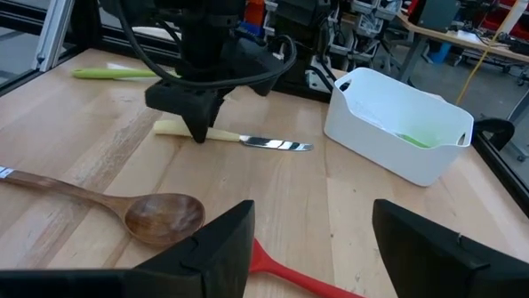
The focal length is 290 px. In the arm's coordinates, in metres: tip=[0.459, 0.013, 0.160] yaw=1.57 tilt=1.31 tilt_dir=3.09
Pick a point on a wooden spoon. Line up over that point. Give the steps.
Wooden spoon: at (162, 217)
Going straight down, the gripper lands: below the image
Error right in the image: about -0.097 m
Error up in the image: about 0.101 m
Image right, in the arm's axes = (cos(yaw), sin(yaw)) = (cos(1.57), sin(1.57)) = (0.001, 1.000)
Image up, in the arm's axes = (-sin(yaw), cos(yaw)) = (-1.000, 0.001)
Move = error right * image right + error up * image up = -0.097 * (0.001, 1.000) + 0.101 * (-1.000, 0.001) = (-0.101, -0.097) m
Target = tip + move = (0.459, 0.013) + (-0.101, -0.097) = (0.358, -0.084) m
Length of the move = sqrt((-0.101)^2 + (-0.097)^2) = 0.140 m
Already lined up (within 0.02 m)? 0.140 >= 0.02, so no
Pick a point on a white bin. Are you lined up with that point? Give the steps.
White bin: at (381, 109)
Going straight down, the gripper lands: below the image
Error right in the image: about 0.182 m
Error up in the image: about 0.389 m
Image right, in the arm's axes = (cos(yaw), sin(yaw)) = (cos(1.57), sin(1.57)) = (0.001, 1.000)
Image up, in the arm's axes = (-sin(yaw), cos(yaw)) = (-1.000, 0.001)
Move = error right * image right + error up * image up = 0.182 * (0.001, 1.000) + 0.389 * (-1.000, 0.001) = (-0.389, 0.182) m
Target = tip + move = (0.459, 0.013) + (-0.389, 0.182) = (0.070, 0.195) m
Length of the move = sqrt((-0.389)^2 + 0.182^2) = 0.429 m
Lined up (within 0.02 m)? 0.429 >= 0.02, so no
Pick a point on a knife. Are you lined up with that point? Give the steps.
Knife: at (165, 127)
Going straight down, the gripper lands: below the image
Error right in the image: about -0.146 m
Error up in the image: about 0.255 m
Image right, in the arm's axes = (cos(yaw), sin(yaw)) = (cos(1.57), sin(1.57)) = (0.001, 1.000)
Image up, in the arm's axes = (-sin(yaw), cos(yaw)) = (-1.000, 0.001)
Move = error right * image right + error up * image up = -0.146 * (0.001, 1.000) + 0.255 * (-1.000, 0.001) = (-0.255, -0.146) m
Target = tip + move = (0.459, 0.013) + (-0.255, -0.146) = (0.204, -0.133) m
Length of the move = sqrt((-0.255)^2 + (-0.146)^2) = 0.294 m
Lined up (within 0.02 m)? 0.294 >= 0.02, so no
